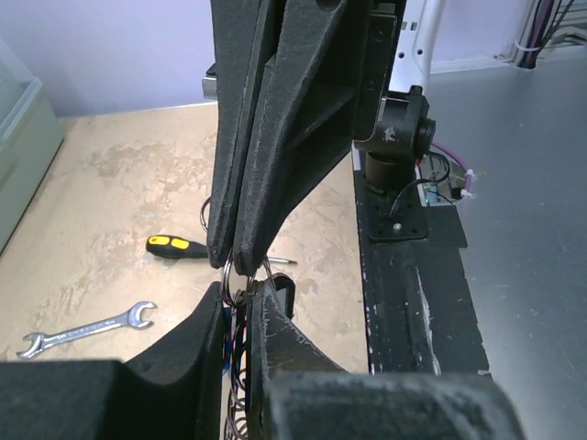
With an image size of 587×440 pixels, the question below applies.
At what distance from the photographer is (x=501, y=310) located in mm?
424

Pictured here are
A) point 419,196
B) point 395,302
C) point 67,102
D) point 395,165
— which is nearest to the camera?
point 395,302

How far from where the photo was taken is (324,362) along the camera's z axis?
0.077 meters

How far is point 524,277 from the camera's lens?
0.444m

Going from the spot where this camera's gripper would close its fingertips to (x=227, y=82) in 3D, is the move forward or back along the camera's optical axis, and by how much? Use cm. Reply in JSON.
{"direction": "back", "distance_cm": 3.5}

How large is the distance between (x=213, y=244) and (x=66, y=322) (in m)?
0.466

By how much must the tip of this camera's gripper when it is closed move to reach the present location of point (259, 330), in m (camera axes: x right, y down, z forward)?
(0.010, 0.001, -0.052)

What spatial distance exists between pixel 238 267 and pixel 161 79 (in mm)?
751

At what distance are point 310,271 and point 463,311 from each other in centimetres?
17.2

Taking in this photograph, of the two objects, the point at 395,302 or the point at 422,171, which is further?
the point at 422,171

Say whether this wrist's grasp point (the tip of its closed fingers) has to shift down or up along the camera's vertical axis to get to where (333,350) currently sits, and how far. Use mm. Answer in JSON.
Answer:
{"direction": "down", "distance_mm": 113}

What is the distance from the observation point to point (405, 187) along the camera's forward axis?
0.512 m

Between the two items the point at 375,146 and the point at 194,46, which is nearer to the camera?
the point at 375,146

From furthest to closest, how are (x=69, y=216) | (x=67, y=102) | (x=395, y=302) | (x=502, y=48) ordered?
1. (x=67, y=102)
2. (x=502, y=48)
3. (x=69, y=216)
4. (x=395, y=302)

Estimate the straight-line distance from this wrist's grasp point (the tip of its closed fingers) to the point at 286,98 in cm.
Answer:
7.2

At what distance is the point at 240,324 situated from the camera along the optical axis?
0.126 meters

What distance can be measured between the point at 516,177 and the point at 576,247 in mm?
117

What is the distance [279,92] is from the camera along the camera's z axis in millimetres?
109

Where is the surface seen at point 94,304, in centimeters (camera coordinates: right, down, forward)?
(-25.6, 10.9, 48.5)

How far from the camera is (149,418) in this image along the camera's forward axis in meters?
0.042

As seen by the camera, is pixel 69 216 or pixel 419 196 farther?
pixel 69 216

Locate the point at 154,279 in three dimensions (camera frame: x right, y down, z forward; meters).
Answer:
(-0.181, 0.077, 0.500)

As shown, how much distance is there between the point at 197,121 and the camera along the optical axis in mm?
709

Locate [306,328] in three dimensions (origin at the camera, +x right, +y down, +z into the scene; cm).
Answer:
(1.4, 12.1, 43.9)

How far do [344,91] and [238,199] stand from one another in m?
0.061

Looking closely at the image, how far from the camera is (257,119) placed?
11.0cm

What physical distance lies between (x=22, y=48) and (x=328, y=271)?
0.718m
